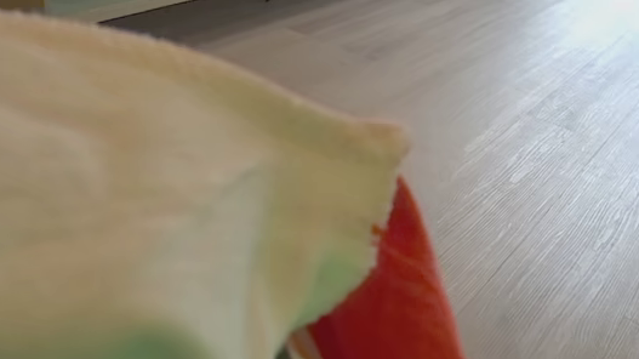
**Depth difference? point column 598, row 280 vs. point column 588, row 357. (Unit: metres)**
0.16 m.

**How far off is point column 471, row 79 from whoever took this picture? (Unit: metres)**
1.69 m.

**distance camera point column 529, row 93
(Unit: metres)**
1.65 m.

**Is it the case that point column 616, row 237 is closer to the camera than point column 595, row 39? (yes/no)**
Yes.

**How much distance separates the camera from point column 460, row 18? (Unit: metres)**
2.14 m.

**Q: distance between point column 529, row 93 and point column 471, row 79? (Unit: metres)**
0.14 m.

